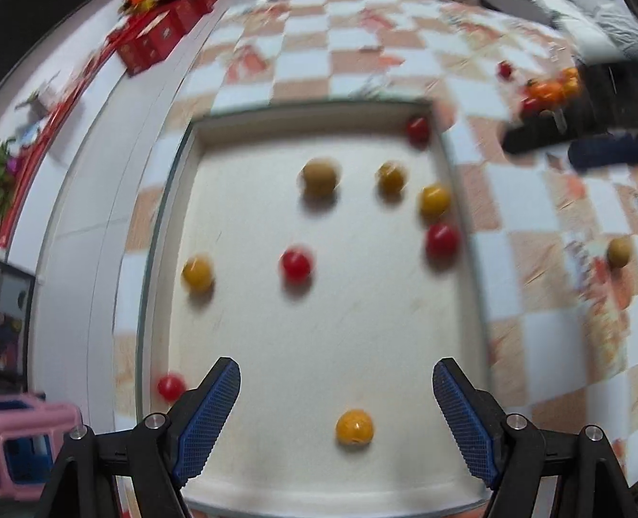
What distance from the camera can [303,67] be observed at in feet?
0.939

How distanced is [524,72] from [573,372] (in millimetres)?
376

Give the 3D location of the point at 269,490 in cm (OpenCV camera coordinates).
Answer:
(-3.4, 14.6, 14.4)

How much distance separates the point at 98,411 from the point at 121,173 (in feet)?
3.135

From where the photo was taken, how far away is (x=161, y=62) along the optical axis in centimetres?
139.2

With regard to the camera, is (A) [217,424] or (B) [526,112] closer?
(A) [217,424]

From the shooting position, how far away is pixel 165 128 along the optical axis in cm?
26.6

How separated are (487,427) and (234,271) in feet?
0.575

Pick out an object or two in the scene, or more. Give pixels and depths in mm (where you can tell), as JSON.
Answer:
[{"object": "single olive fruit", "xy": [618, 252]}, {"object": "cream tray", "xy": [314, 491], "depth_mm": 142}, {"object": "yellow fruit", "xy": [354, 428], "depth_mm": 146}]

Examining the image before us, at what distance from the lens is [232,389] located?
0.103 m

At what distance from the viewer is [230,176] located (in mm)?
229

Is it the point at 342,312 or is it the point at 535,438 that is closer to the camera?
the point at 535,438

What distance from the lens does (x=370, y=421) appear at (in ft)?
0.499

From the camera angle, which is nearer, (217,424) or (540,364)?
(217,424)

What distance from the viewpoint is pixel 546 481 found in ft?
0.387

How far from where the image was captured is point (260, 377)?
17.1cm

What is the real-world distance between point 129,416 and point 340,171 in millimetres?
250

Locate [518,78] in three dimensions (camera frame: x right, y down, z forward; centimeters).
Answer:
(25.1, -24.4, 26.3)
